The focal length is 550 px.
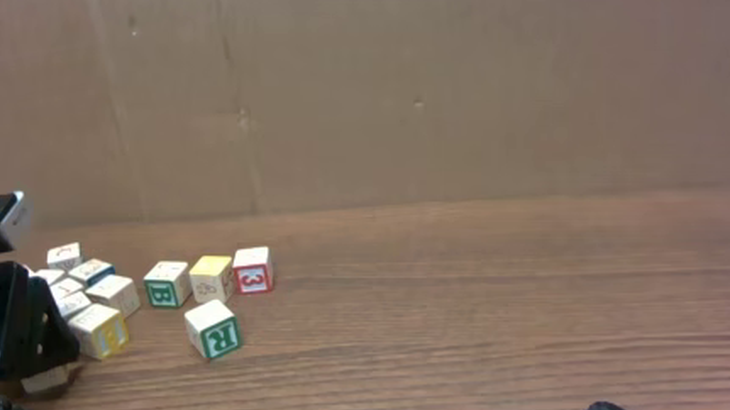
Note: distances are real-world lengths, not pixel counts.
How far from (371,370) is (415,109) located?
12.02 inches

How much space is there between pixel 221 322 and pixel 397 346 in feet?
0.43

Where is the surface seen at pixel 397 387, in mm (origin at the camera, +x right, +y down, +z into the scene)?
(21, 121, 363)

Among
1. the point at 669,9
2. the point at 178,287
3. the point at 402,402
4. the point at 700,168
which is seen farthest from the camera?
the point at 700,168

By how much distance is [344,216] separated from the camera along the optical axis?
24.38 inches

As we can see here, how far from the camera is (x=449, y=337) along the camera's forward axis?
15.99 inches

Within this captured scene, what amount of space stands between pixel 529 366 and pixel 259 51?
0.40m

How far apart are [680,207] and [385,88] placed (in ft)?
1.03

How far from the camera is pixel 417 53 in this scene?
56.8 centimetres

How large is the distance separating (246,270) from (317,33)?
25.5cm

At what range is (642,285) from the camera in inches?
17.65

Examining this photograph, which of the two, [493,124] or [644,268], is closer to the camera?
[644,268]

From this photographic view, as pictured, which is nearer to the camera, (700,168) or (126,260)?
(126,260)

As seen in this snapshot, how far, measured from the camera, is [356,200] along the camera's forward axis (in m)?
0.63

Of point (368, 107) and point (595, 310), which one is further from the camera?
point (368, 107)

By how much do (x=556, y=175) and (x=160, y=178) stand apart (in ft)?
1.47

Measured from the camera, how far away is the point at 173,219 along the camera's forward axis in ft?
2.15

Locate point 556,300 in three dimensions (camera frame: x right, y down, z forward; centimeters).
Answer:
(14.8, 7.5, 44.0)

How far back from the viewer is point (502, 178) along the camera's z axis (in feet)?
2.02

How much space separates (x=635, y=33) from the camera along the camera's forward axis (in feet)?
1.82

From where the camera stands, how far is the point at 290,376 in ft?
1.24

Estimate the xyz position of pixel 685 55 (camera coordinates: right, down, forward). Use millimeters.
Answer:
(306, -144, 562)

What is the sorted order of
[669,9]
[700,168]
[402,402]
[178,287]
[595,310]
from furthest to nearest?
1. [700,168]
2. [669,9]
3. [178,287]
4. [595,310]
5. [402,402]
